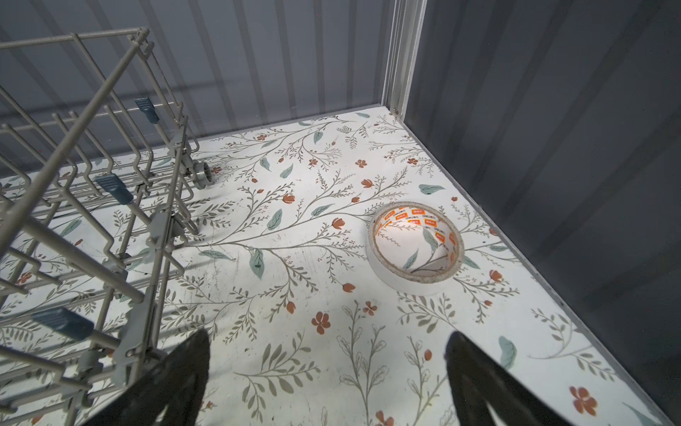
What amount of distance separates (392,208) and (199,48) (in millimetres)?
352

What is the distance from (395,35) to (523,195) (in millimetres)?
315

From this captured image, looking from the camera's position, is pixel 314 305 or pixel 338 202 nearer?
pixel 314 305

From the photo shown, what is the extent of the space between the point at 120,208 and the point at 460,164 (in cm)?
47.8

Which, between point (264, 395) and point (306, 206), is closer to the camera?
point (264, 395)

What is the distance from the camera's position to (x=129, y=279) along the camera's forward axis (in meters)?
0.245

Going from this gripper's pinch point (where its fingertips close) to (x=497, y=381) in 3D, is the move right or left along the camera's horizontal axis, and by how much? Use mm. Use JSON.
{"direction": "right", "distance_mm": 51}

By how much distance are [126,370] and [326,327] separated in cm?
13.6

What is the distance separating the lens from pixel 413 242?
0.261 metres

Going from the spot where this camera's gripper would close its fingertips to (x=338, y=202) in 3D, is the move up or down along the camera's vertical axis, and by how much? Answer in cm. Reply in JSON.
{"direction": "up", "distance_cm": 5.6}

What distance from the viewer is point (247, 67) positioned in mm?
386

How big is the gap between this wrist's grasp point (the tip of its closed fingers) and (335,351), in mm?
121

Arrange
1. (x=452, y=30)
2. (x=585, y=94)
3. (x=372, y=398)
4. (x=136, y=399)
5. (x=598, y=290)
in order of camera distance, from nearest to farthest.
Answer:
(x=136, y=399) → (x=372, y=398) → (x=585, y=94) → (x=598, y=290) → (x=452, y=30)

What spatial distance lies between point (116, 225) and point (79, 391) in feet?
0.638

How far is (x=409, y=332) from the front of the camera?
20.5 centimetres

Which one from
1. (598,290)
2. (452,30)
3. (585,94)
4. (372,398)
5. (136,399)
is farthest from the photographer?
(452,30)

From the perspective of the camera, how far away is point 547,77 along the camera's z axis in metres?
0.227

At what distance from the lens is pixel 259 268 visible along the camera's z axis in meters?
0.248

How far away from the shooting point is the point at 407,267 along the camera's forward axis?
0.801 feet

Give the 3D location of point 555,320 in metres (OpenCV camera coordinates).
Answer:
(0.198, 0.091, 0.207)

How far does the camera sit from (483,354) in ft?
0.263

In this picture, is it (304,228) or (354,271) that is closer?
(354,271)

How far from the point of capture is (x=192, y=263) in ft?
0.836

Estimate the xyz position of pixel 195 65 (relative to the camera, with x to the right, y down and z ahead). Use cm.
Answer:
(-20.2, -20.2, 36.4)

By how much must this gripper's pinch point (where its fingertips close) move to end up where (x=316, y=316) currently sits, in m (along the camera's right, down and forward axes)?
(-0.010, 0.042, 0.122)

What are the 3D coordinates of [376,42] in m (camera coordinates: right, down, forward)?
(0.085, -0.269, 0.414)

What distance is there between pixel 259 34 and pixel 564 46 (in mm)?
363
